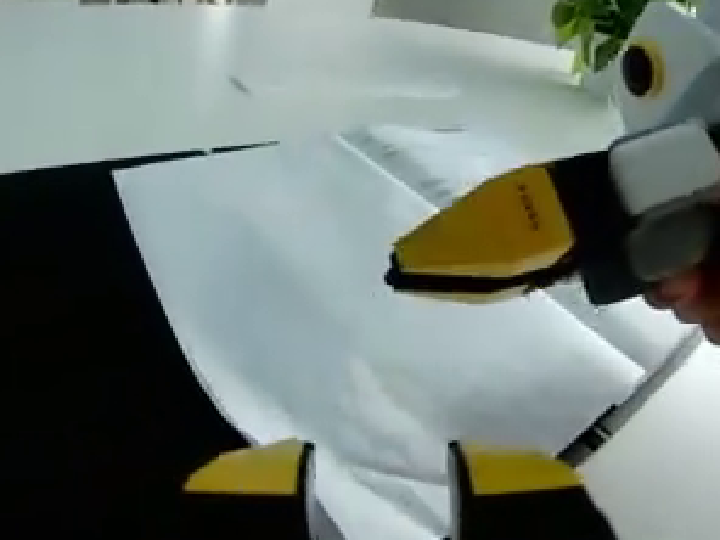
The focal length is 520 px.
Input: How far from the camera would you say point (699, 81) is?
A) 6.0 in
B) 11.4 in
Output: A)
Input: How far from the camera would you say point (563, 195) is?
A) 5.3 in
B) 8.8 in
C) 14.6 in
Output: A)
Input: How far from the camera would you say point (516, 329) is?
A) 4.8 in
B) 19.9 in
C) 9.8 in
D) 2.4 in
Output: C)
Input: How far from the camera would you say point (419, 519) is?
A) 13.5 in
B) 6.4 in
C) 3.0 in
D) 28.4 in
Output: B)
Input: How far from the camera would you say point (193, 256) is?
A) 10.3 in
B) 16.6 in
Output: A)
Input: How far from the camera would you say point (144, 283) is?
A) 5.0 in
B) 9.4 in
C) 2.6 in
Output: B)
